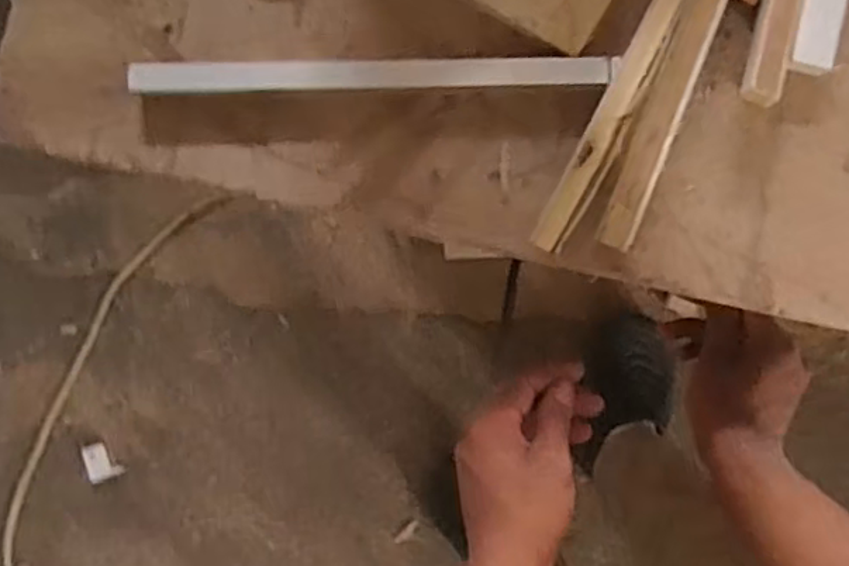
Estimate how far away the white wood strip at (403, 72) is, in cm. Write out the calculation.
Endpoints: (127, 78), (615, 69)
Actual span ≈ 29.9 cm
Apparent span = sqrt((615 - 127)^2 + (78 - 69)^2) = 488 px
Focal length ≈ 790 px
Depth = focal length * actual span / apparent span = 790 * 29.9 / 488 = 48.4 cm
